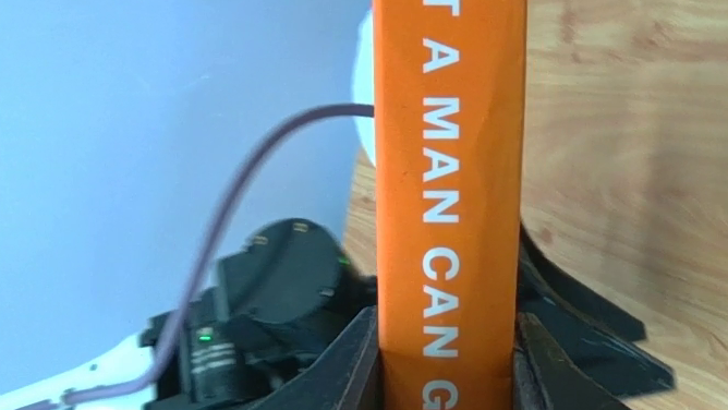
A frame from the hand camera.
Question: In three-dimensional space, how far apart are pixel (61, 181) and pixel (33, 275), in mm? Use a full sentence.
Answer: The real-world distance between pixel (61, 181) and pixel (33, 275) is approximately 106 mm.

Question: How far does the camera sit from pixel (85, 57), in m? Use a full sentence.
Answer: The z-distance from the camera to pixel (85, 57) is 0.764 m.

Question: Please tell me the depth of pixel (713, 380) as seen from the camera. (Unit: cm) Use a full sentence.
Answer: Measured from the camera, pixel (713, 380) is 40.8 cm away.

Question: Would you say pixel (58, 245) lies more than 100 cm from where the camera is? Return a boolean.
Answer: False

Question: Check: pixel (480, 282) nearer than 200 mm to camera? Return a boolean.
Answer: True

